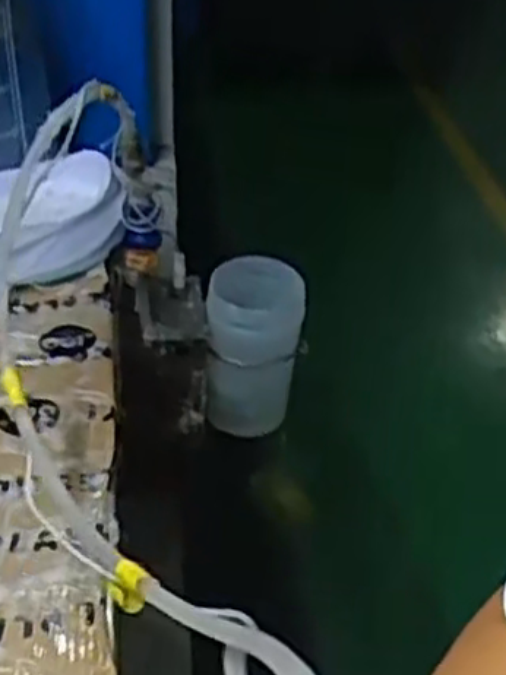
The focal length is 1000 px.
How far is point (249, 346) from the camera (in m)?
0.731
